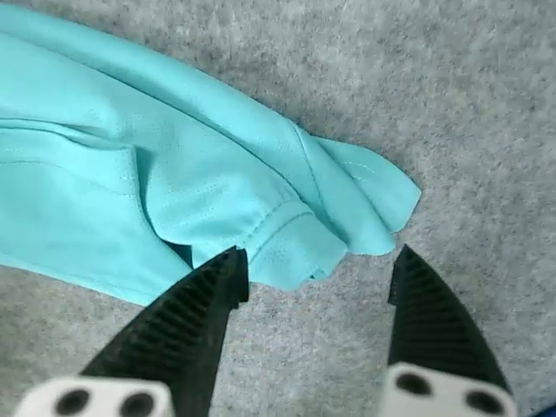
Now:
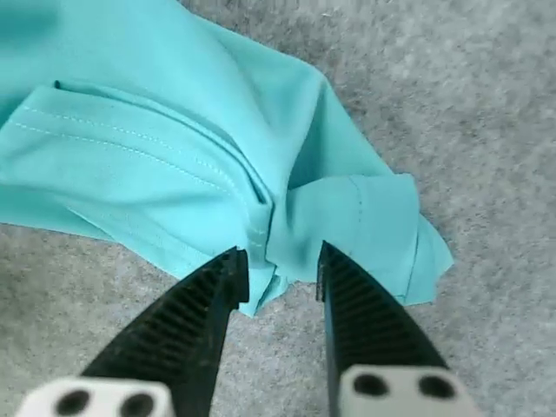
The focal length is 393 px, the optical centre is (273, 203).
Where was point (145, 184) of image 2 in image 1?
[74, 192]
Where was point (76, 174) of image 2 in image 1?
[13, 199]
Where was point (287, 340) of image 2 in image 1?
[282, 316]
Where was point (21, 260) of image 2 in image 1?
[14, 295]
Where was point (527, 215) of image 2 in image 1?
[488, 119]
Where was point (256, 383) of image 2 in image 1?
[268, 365]
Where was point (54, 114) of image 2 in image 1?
out of view
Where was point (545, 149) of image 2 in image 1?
[482, 43]
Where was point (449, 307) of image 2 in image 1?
[438, 241]
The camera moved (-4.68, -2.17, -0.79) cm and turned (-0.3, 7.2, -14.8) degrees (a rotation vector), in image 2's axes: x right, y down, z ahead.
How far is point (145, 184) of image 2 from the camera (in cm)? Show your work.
In image 1: (74, 192)
Lens distortion: small
Without the rotation = (74, 192) rotated by (0.3, -7.2, 14.8) degrees = (19, 128)
Shift in x = 19 - 145 = -126 px
Pixels from centre = 19 - 273 = -254 px
Depth = (focal length * move right - pixels from centre * move ahead) / shift = (393 * (-4.68) - (-254) * (-0.79)) / (-126) = (-1839.24 - 200.66) / (-126) = -2039.9 / (-126) = 16.2 cm
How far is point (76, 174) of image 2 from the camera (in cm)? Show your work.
In image 1: (13, 199)
Lens distortion: small
Without the rotation = (13, 199) rotated by (0.3, -7.2, 14.8) degrees = (-53, 117)
Shift in x = -53 - 76 = -129 px
Pixels from centre = -53 - 273 = -326 px
Depth = (focal length * move right - pixels from centre * move ahead) / shift = (393 * (-4.68) - (-326) * (-0.79)) / (-129) = (-1839.24 - 257.54) / (-129) = -2096.78 / (-129) = 16.3 cm
